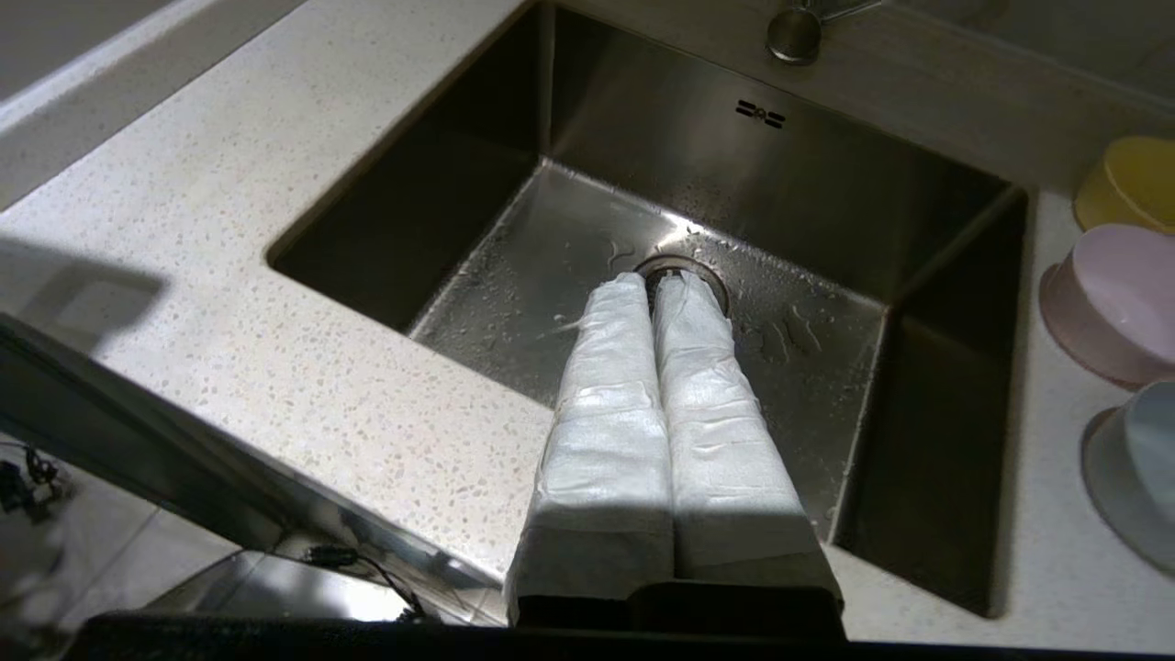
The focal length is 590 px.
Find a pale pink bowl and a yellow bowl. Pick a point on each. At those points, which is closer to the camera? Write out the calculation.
Pale pink bowl: at (1107, 290), depth ≈ 41.4 cm
Yellow bowl: at (1127, 189), depth ≈ 48.8 cm
Comparison: 41.4 < 48.8
Closer to the camera: pale pink bowl
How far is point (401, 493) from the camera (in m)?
0.324
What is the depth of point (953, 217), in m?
0.578
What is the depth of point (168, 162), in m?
0.421
